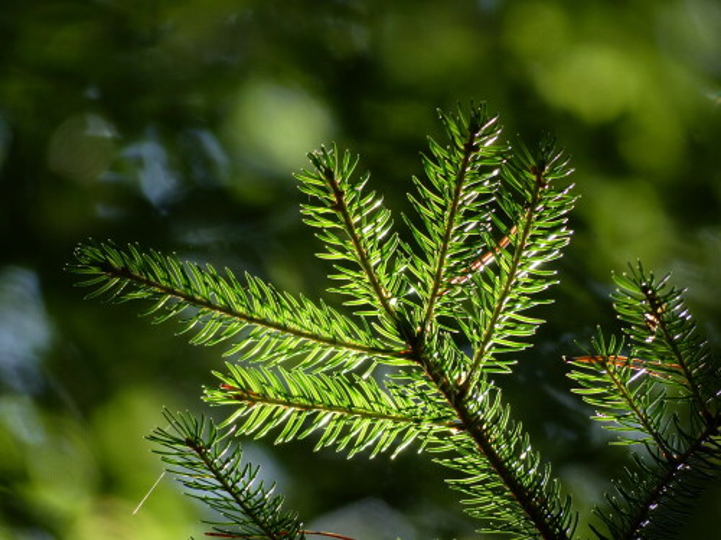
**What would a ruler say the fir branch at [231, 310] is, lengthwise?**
about 10.0 centimeters

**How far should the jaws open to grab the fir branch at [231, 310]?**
about 2.1 centimeters

